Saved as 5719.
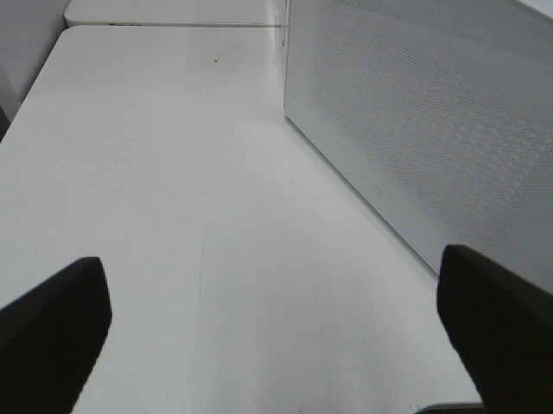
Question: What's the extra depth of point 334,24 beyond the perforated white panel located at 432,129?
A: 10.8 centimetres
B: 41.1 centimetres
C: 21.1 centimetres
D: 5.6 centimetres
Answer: D

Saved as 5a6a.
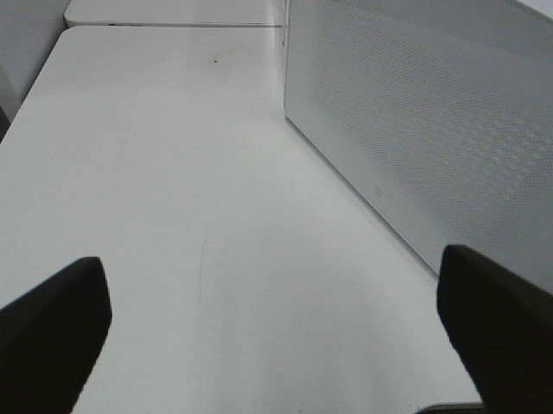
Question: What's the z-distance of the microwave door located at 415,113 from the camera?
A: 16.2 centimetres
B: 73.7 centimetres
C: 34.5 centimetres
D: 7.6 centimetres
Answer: C

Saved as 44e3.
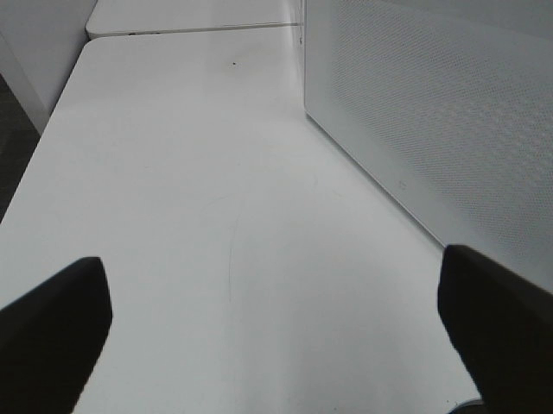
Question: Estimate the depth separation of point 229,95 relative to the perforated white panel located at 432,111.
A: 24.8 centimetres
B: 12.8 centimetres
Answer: A

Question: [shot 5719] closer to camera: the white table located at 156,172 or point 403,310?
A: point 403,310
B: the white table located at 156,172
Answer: A

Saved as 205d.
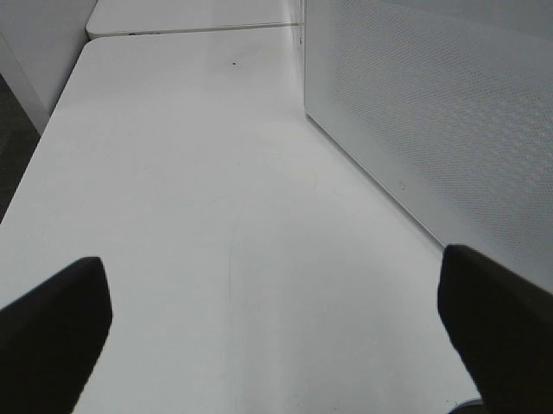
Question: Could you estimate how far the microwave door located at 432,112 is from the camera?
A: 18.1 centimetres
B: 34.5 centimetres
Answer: B

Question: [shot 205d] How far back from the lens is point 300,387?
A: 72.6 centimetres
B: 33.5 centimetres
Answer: B

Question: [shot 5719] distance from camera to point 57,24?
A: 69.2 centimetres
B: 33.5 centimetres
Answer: A

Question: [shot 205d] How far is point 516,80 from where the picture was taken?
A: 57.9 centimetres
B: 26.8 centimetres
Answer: B

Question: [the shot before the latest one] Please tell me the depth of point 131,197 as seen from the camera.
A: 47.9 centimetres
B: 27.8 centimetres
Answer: A

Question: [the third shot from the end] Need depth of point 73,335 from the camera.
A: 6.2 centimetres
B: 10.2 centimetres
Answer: B

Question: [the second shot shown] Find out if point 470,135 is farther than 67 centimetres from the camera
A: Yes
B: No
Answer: B

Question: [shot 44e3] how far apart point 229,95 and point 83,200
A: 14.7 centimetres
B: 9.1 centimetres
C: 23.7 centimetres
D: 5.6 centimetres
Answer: C

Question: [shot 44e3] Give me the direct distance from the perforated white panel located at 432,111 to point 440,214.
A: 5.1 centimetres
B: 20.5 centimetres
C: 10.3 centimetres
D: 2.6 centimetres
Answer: C

